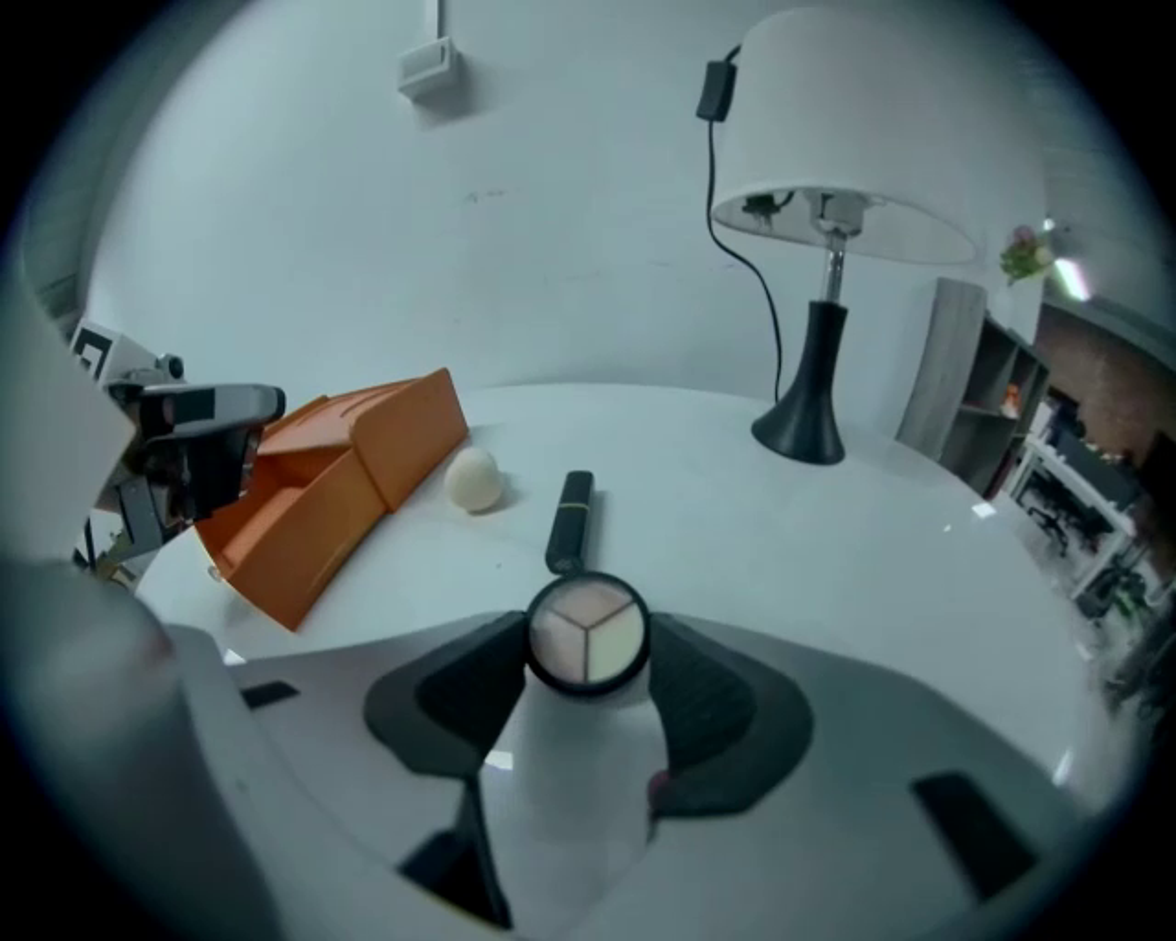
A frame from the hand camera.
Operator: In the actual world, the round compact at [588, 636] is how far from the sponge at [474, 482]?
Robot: 132 mm.
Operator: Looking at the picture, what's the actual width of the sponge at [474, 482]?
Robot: 43 mm.
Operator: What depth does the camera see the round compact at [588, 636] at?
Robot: 97 mm.
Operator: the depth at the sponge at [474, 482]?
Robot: 186 mm.
